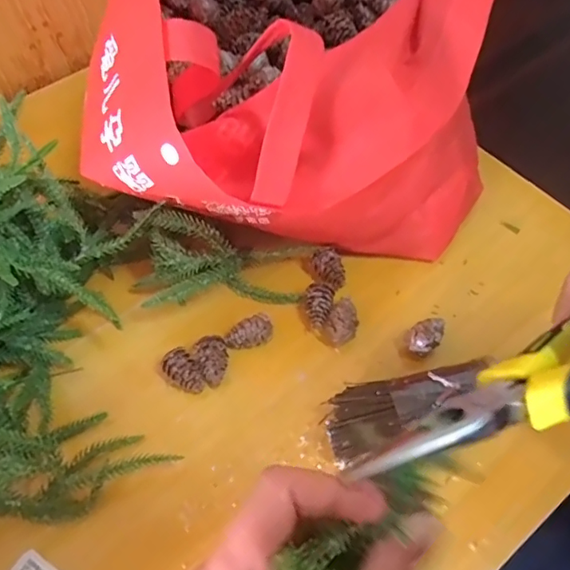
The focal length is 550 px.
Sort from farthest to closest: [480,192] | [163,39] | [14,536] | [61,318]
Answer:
[480,192], [61,318], [14,536], [163,39]

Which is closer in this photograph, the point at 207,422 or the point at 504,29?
the point at 207,422

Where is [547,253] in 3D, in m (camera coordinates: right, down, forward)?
(0.217, -0.026, 0.452)

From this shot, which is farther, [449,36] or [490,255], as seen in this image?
[490,255]

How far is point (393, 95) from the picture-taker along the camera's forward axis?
33.3 cm

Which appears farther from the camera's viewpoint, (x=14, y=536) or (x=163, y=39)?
(x=14, y=536)

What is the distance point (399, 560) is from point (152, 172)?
0.239 meters

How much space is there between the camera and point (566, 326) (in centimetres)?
22.1

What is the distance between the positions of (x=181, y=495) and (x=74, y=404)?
103 millimetres

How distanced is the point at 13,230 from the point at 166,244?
4.15 inches

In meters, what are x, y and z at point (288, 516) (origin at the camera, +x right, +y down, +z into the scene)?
(0.001, 0.072, 0.170)

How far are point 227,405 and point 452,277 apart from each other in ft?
0.670

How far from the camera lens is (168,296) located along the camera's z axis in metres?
0.394

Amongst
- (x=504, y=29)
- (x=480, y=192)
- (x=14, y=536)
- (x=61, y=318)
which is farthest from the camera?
(x=504, y=29)

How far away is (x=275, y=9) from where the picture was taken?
0.466 meters

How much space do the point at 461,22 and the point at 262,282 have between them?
0.241 m

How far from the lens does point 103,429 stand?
377mm

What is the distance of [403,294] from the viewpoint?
0.428 metres

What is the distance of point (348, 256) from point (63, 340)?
23.0 centimetres

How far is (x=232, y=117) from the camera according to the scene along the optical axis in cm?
32.8

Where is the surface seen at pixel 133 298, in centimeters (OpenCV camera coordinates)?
(-11.9, 1.1, 43.1)

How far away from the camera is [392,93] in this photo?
1.090 feet

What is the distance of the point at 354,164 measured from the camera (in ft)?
1.150
